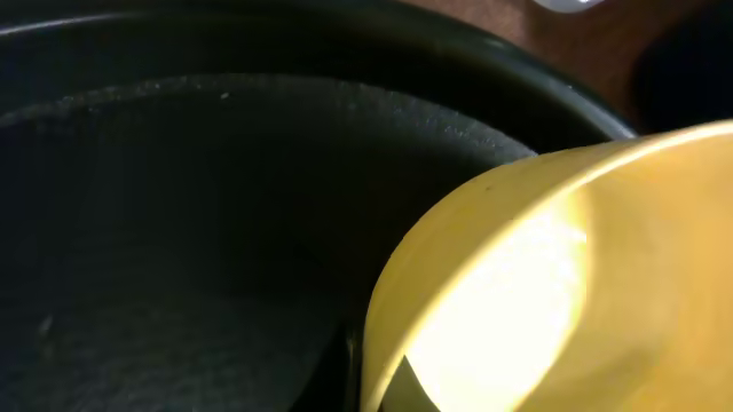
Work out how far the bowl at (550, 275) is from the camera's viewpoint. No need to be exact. About 11 cm.
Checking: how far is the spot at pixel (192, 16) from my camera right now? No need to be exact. About 9 cm.
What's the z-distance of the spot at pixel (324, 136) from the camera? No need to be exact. About 11 cm.
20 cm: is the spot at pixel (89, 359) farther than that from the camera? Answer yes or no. No.
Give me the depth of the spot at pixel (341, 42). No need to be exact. About 10 cm.
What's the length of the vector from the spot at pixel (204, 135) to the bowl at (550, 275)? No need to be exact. About 11 cm.
